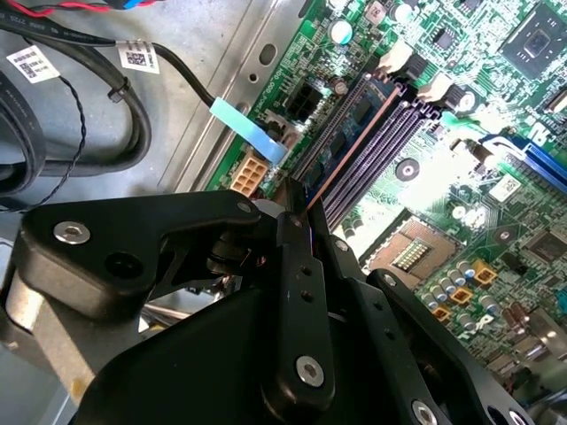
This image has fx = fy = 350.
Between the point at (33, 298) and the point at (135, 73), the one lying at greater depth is the point at (135, 73).
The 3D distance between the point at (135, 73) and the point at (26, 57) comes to 0.043 m.
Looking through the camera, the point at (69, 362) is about 0.061 m away.
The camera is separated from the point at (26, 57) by 0.146 m.
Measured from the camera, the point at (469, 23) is 0.141 m away.
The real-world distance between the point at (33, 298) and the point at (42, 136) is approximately 0.109 m.
